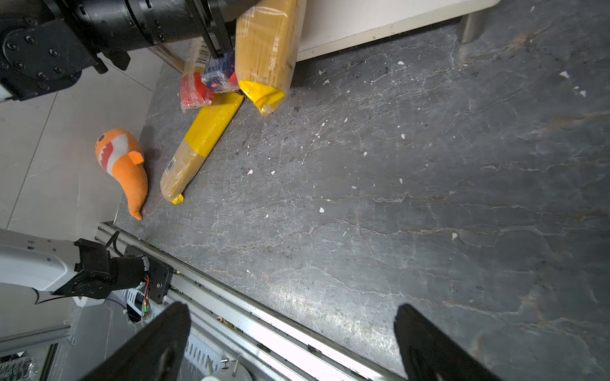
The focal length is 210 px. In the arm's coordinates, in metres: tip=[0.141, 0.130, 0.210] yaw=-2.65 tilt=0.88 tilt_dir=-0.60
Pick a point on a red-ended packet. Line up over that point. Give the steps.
Red-ended packet: pixel (194, 91)
Where the gripper would land: (369, 275)
Gap right in the image ≈ -0.249 m
Gap up in the image ≈ 0.284 m
Image right, in the arm's axes = (cos(yaw), sin(yaw)) = (cos(-2.65), sin(-2.65)) = (-0.882, -0.472)
Image up, in the arm's axes = (-sin(yaw), cos(yaw)) = (0.472, -0.882)
Move = gap right × image right + gap up × image up = -0.249 × (-0.882, -0.472) + 0.284 × (0.472, -0.882) = (0.354, -0.133) m
Target = tip + move = (0.141, 0.130) + (0.354, -0.133) = (0.495, -0.003) m
Distance to move = √(0.354² + (-0.133)²) = 0.378 m
Already lined up (within 0.02 m)? 0.378 ≥ 0.02, so no
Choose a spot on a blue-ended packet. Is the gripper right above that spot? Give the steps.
Blue-ended packet: pixel (220, 73)
Where the gripper would land: (369, 275)
Gap right in the image ≈ -0.173 m
Gap up in the image ≈ 0.276 m
Image right, in the arm's axes = (cos(yaw), sin(yaw)) = (cos(-2.65), sin(-2.65)) = (-0.882, -0.472)
Image up, in the arm's axes = (-sin(yaw), cos(yaw)) = (0.472, -0.882)
Move = gap right × image right + gap up × image up = -0.173 × (-0.882, -0.472) + 0.276 × (0.472, -0.882) = (0.283, -0.162) m
Target = tip + move = (0.141, 0.130) + (0.283, -0.162) = (0.424, -0.032) m
Distance to move = √(0.283² + (-0.162)²) = 0.326 m
Lined up (within 0.02 m)? 0.326 ≥ 0.02, so no
